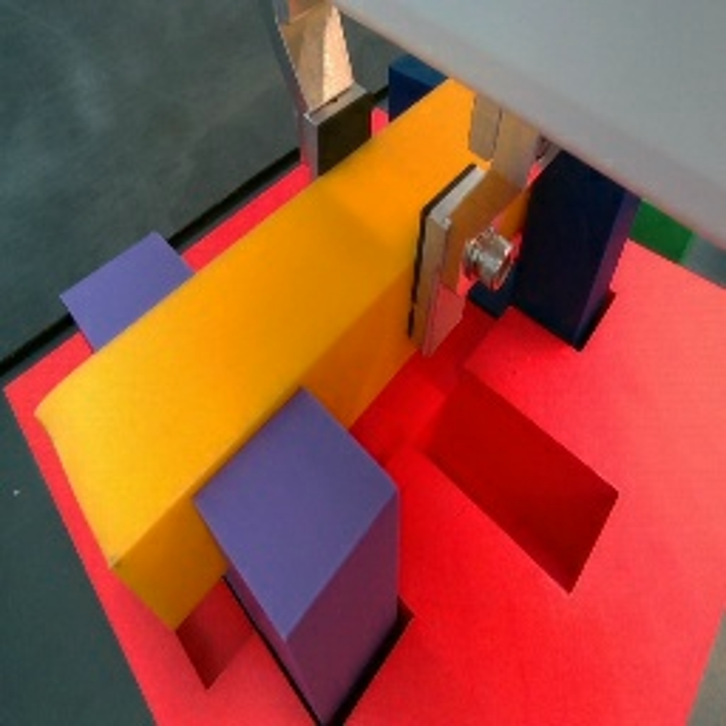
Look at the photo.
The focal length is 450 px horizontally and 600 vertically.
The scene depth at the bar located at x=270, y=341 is 4 in.
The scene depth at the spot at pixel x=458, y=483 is 8 in.
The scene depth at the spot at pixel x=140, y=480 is 4 in.
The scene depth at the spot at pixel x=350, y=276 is 4 in.
